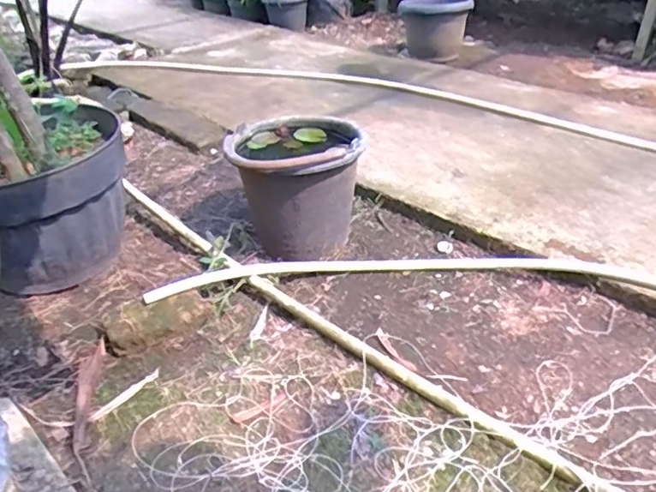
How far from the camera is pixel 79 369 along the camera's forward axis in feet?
2.995

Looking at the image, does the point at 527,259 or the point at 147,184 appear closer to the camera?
the point at 527,259

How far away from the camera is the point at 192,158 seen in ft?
4.878

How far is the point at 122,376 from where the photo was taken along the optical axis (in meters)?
0.892

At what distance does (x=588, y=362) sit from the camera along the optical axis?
875 millimetres

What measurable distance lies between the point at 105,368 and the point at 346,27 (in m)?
2.282

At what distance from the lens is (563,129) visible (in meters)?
1.627

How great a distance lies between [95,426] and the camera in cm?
82.0

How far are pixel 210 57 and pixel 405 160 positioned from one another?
128.9cm

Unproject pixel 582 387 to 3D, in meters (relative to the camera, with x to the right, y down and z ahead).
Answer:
(0.392, 0.217, 0.833)

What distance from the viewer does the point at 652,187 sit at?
1.310 metres

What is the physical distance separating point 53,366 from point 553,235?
986 millimetres

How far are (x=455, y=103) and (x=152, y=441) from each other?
1486 millimetres

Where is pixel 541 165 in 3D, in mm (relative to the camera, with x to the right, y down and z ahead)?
(560, -210, 1419)

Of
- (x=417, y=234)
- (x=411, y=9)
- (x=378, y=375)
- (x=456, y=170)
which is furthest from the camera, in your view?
(x=411, y=9)

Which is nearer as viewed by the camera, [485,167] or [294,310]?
[294,310]

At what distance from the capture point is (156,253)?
118.4 centimetres

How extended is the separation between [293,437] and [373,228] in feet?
1.945

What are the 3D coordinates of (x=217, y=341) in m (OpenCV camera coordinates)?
(-0.194, 0.168, 0.953)

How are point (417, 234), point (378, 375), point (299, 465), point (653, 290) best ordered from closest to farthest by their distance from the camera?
point (299, 465) < point (378, 375) < point (653, 290) < point (417, 234)

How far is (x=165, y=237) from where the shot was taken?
4.024 feet

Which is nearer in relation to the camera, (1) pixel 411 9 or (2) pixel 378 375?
(2) pixel 378 375

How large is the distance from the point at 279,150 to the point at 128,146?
62.5cm
